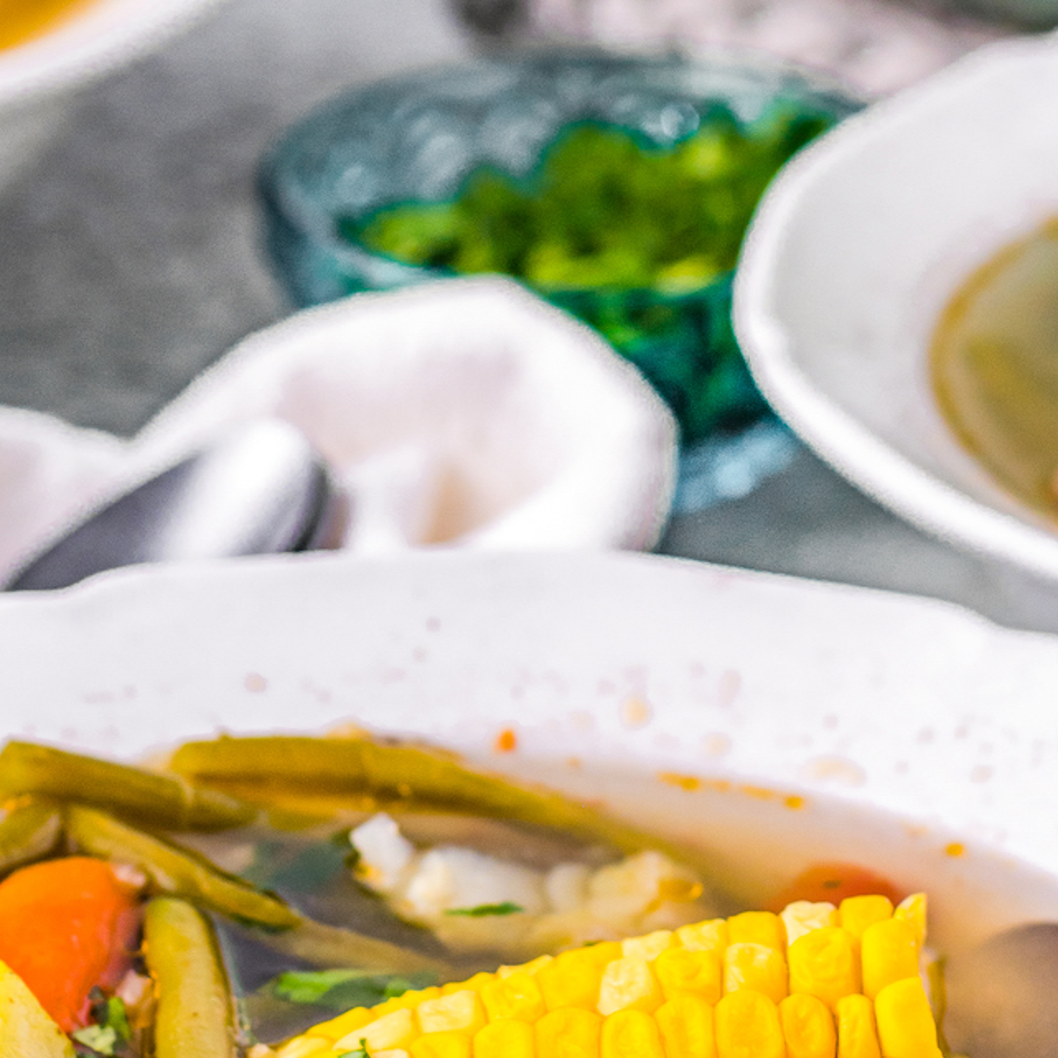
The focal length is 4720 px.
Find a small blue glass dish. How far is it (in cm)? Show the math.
Pixel: (513, 140)
Opposite edges: (312, 111), (791, 444)
Apparent size = √((791 - 312)² + (444 - 111)²) = 583 px
True size ≈ 9.8 cm
Distance = focal length × true size / apparent size = 4720 × 9.8 / 583 = 79.3 cm
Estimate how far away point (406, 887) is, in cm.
58.3
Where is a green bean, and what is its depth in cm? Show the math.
Pixel: (389, 785)
Opposite edges: (175, 749), (656, 844)
Apparent size = √((656 - 175)² + (844 - 749)²) = 490 px
True size ≈ 6.1 cm
Distance = focal length × true size / apparent size = 4720 × 6.1 / 490 = 58.8 cm
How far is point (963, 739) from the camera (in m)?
0.589
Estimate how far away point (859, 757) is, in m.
0.595
